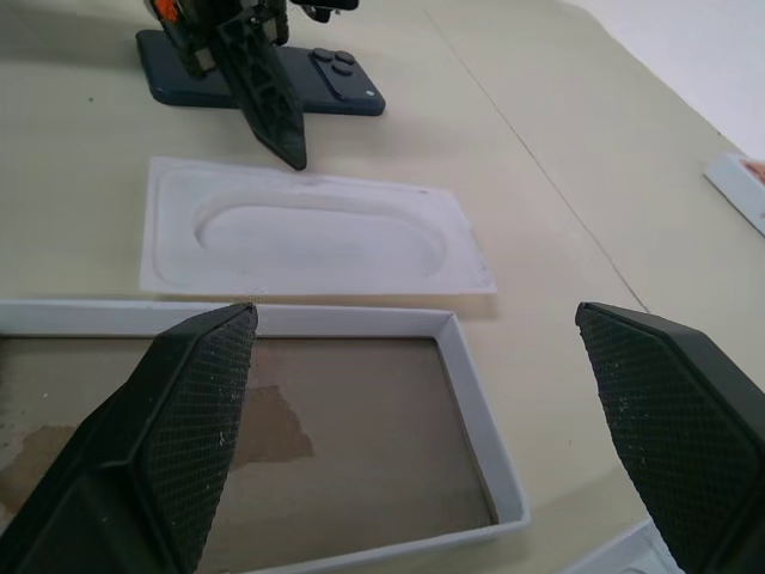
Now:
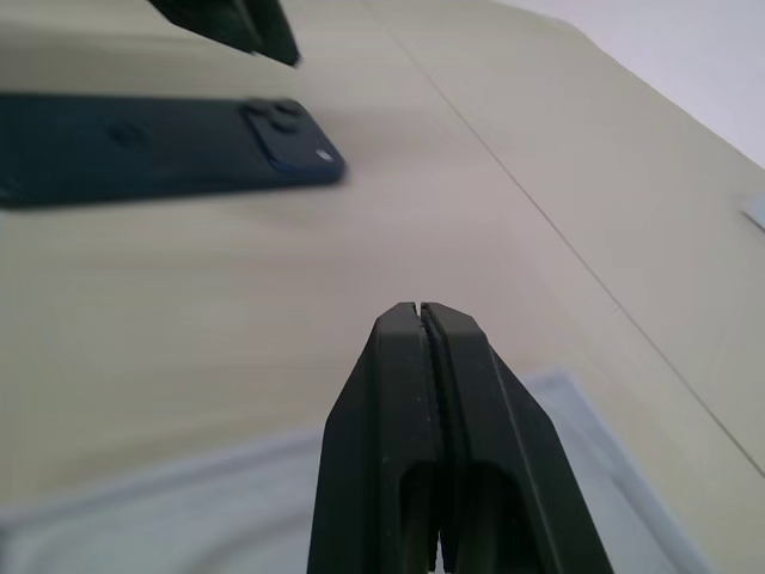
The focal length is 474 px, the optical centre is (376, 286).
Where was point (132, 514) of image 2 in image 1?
[233, 265]
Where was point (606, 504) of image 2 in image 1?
[520, 312]
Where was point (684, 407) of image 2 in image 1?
[593, 280]
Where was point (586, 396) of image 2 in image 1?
[520, 260]
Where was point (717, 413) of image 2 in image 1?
[617, 287]
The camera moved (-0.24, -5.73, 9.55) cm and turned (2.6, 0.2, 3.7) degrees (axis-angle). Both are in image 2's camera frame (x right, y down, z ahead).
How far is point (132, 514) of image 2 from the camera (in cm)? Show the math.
Match in image 1: (233, 265)
Lens distortion: small
Corrected for the turn = (233, 265) rotated by (-2.6, -0.2, -3.7) degrees = (231, 296)
Shift in y = 296 − 514 = -218 px
Pixels from centre = 296 − 286 = 10 px
Depth = (focal length × move down − pixels from centre × move ahead) / shift = (474 × (-5.73) − 10 × 9.55) / (-218) = (-2716.02 − 95.5) / (-218) = -2811.52 / (-218) = 12.9 cm
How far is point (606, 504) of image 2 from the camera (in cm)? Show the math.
Match in image 1: (520, 312)
Lens distortion: small
Corrected for the turn = (520, 312) rotated by (-2.6, -0.2, -3.7) degrees = (521, 324)
Shift in y = 324 − 504 = -180 px
Pixels from centre = 324 − 286 = 38 px
Depth = (focal length × move down − pixels from centre × move ahead) / shift = (474 × (-5.73) − 38 × 9.55) / (-180) = (-2716.02 − 362.9) / (-180) = -3078.92 / (-180) = 17.1 cm
